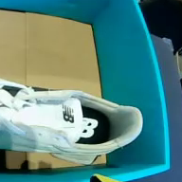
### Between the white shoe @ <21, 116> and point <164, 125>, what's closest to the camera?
the white shoe @ <21, 116>

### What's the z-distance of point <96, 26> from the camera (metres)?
0.41 m

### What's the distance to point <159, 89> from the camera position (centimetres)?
27 cm

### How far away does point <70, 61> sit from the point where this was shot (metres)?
0.37 m

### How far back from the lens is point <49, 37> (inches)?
14 in

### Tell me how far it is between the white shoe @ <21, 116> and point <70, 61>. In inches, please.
8 in

